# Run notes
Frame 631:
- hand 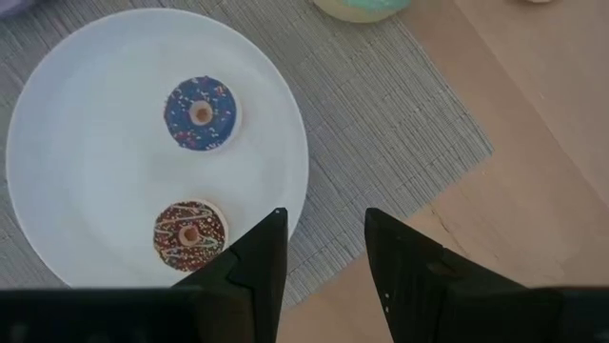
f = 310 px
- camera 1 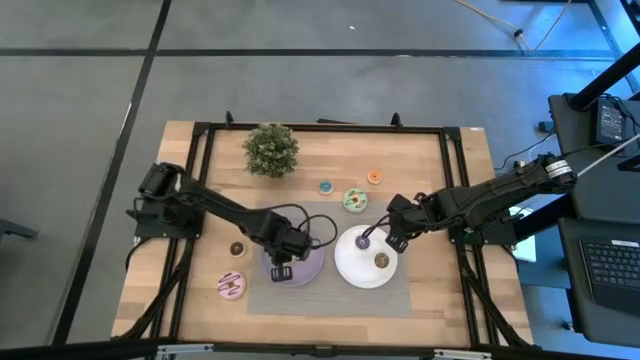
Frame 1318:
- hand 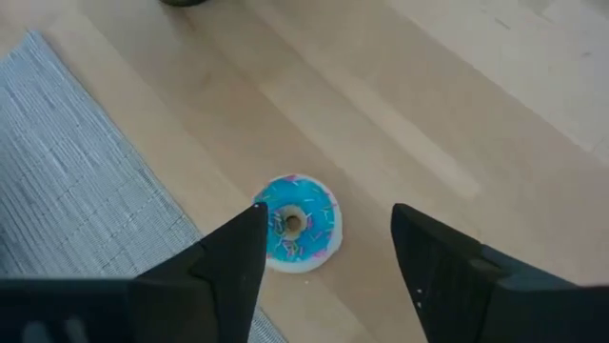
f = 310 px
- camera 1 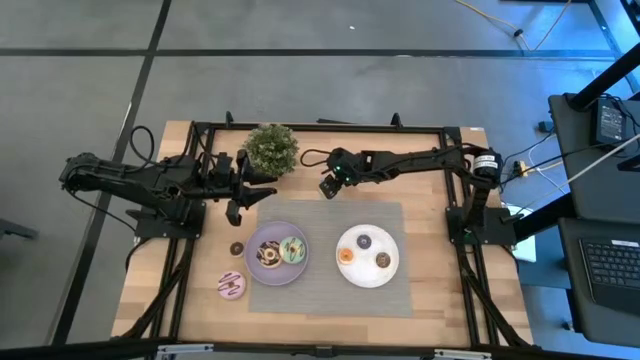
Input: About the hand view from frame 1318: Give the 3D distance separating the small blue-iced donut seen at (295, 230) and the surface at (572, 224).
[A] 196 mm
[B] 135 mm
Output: [B] 135 mm
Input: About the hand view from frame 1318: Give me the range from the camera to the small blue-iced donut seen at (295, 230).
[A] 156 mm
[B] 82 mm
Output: [A] 156 mm
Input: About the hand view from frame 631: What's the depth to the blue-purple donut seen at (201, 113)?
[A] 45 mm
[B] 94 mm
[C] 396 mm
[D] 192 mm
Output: [D] 192 mm
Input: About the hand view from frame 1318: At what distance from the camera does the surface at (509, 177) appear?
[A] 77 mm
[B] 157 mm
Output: [B] 157 mm
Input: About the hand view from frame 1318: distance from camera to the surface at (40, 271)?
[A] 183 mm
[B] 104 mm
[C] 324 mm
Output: [A] 183 mm
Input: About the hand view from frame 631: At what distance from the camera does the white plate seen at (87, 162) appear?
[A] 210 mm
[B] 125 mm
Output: [A] 210 mm
